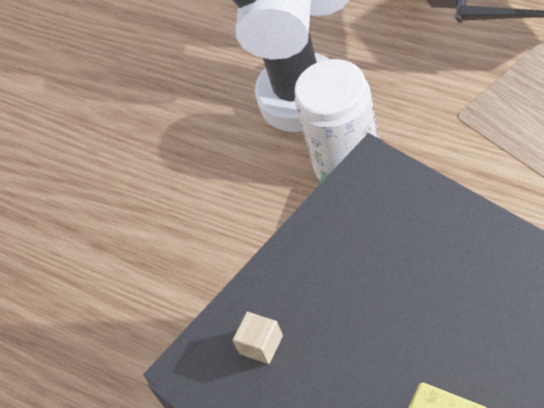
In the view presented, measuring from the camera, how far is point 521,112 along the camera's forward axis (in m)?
1.222

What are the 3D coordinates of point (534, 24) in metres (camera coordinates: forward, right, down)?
(1.298, 0.334, -0.229)

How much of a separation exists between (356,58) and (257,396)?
0.683 m

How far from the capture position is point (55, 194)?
1.304 metres

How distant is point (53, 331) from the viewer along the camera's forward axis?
1188 mm

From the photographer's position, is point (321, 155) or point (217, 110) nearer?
point (321, 155)

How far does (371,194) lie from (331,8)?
1.530 feet

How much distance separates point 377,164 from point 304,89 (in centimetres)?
30.3

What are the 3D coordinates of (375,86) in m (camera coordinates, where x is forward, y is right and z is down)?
(1.295, 0.131, -0.149)

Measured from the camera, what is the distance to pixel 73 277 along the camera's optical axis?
122.5 cm

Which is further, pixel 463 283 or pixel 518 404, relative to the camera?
pixel 463 283

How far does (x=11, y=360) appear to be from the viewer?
117.7cm

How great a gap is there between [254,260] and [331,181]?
0.306 ft

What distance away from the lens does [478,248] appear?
2.535 ft

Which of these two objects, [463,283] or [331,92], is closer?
[463,283]

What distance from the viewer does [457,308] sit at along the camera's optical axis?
74.8cm

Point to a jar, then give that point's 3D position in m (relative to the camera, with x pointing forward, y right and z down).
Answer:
[333, 111], at (1.095, 0.066, -0.099)

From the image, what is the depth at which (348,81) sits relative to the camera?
111.3cm
